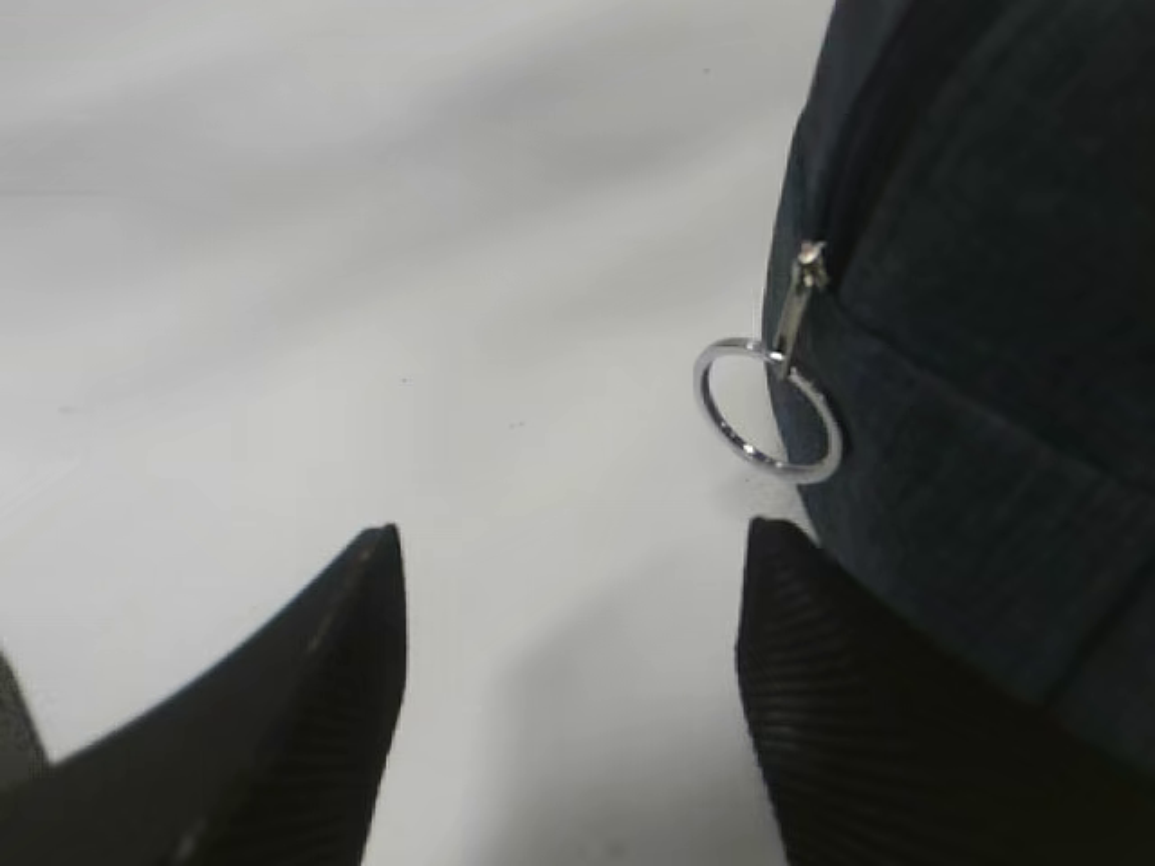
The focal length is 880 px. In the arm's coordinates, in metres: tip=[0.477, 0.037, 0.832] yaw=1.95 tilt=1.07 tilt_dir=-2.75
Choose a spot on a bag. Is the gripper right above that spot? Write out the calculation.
Bag: at (975, 325)
Going straight down, the gripper lands at: (578, 741)
Offset right in the image ≈ 0.050 m
Offset up in the image ≈ 0.019 m
Image right, in the arm's axes = (cos(yaw), sin(yaw)) = (cos(1.95), sin(1.95)) = (-0.370, 0.929)
Image up, in the arm's axes = (-sin(yaw), cos(yaw)) = (-0.929, -0.370)
Move = offset right × image right + offset up × image up = 0.050 × (-0.370, 0.929) + 0.019 × (-0.929, -0.370) = (-0.036, 0.039) m
Target = tip + move = (0.477, 0.037) + (-0.036, 0.039) = (0.441, 0.076) m
Length of the move = √((-0.036)² + 0.039²) = 0.053 m
Lined up (within 0.02 m)? 0.053 ≥ 0.02, so no
